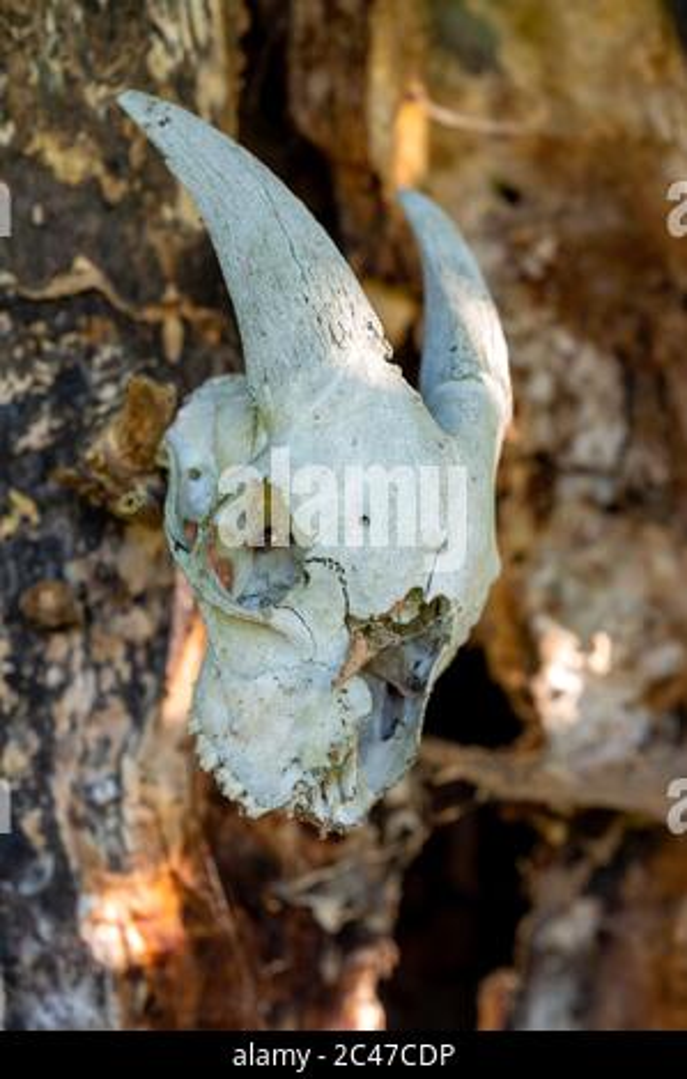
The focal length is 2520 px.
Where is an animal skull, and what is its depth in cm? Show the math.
Location: (327, 409)
Edge pixels: (258, 161), (341, 829)
Size in the image = sqrt((341 - 258)**2 + (829 - 161)**2) = 673 px
Real size ~ 23.9 cm
Depth = focal length * real size / size in the image = 2520 * 23.9 / 673 = 89.5 cm
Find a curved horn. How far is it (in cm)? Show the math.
Location: (267, 262)
Edge pixels: (132, 90), (329, 382)
Size in the image = sqrt((329 - 132)**2 + (382 - 90)**2) = 352 px
Real size ~ 12.6 cm
Depth = focal length * real size / size in the image = 2520 * 12.6 / 352 = 90.2 cm
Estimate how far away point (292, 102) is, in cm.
115.2
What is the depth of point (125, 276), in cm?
103.8
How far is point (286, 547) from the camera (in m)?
0.896
